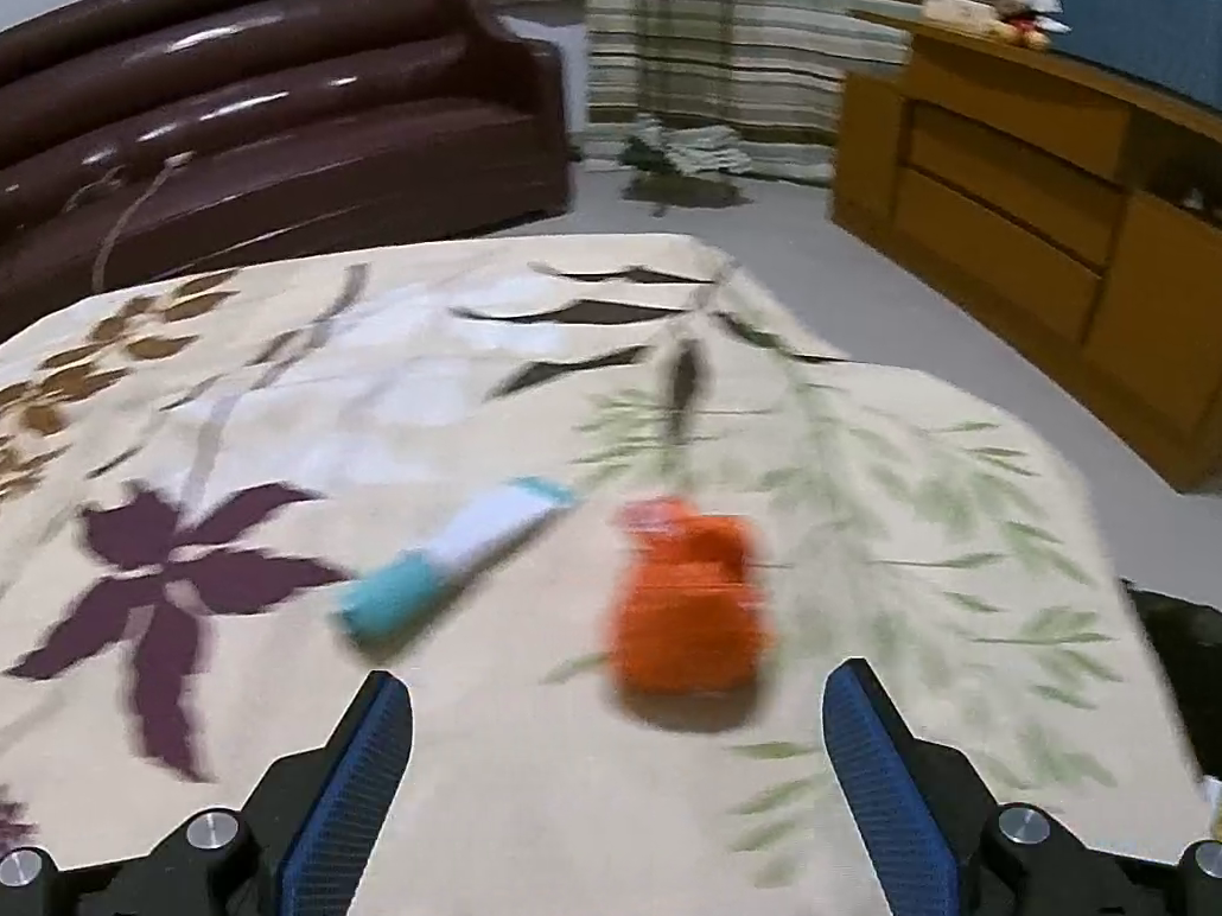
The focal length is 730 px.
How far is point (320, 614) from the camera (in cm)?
20.6
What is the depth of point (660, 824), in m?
0.162
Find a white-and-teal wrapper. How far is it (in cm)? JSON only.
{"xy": [454, 559], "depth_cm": 21.3}
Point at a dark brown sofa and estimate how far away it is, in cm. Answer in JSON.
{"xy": [227, 106], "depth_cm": 168.8}
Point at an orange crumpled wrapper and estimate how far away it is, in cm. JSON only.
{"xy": [692, 604], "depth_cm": 17.2}
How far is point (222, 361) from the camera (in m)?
0.342
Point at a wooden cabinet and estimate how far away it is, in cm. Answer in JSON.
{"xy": [1081, 224], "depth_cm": 117.4}
